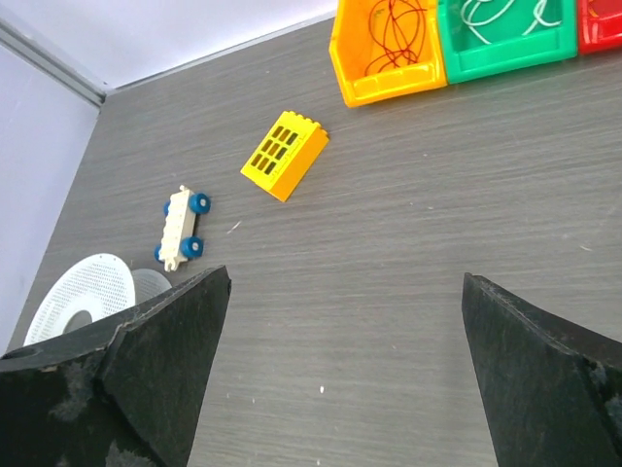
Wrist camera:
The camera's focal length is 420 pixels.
Q: From point (156,63), how far is point (175,95)? Give it in cm. Say it as you would aloud.
A: Twelve centimetres.
Q: Tell me the distance between the camera and point (175,95). Give it in cm. Say it as you would aloud.
A: Seventy-five centimetres.
Q: Report the depth value at point (78,344). Give it in cm. Say it as you would aloud.
A: Nine centimetres.
Q: Tell me the distance between point (252,105) and point (124,413). Give it in cm. Say it as you would aloud.
A: Fifty-nine centimetres.
Q: Please verify whether the lens is less than 130 centimetres from point (271,84).
A: Yes.
Q: Is point (394,227) in front of point (252,105), as seen from the camera?
A: Yes.
Q: Work out how far point (124,413) is from the camera's viewpoint. Give it in cm. Say it as you would aloud.
A: Nine centimetres.
Q: Point (156,63) is how far from the camera? Give it in cm. Say it as you would aloud.
A: Eighty-two centimetres.
